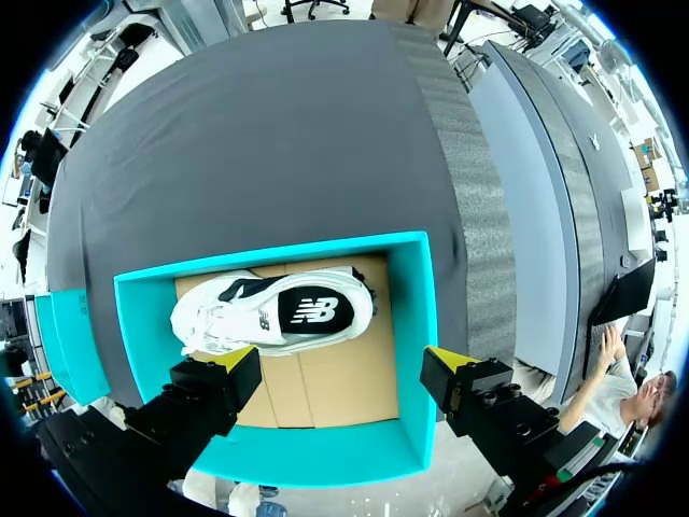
Q: what is distance between the spot at <277, 134> and the spot at <487, 375>
Measure in mm.
A: Approximately 406 millimetres.
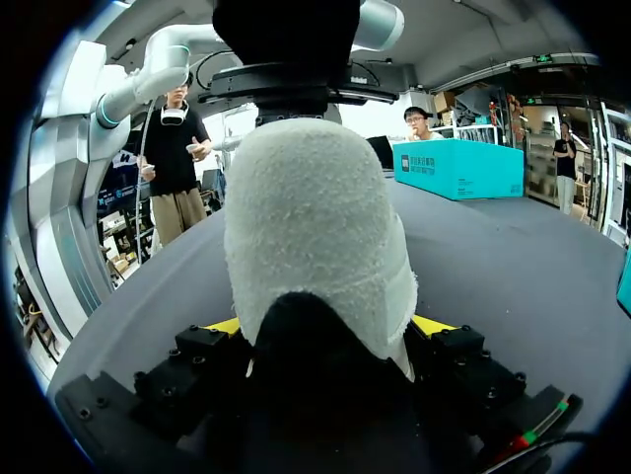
Q: what is distance between the spot at <175, 234> and the spot at <489, 273>
Measure in mm.
A: Approximately 1315 millimetres.
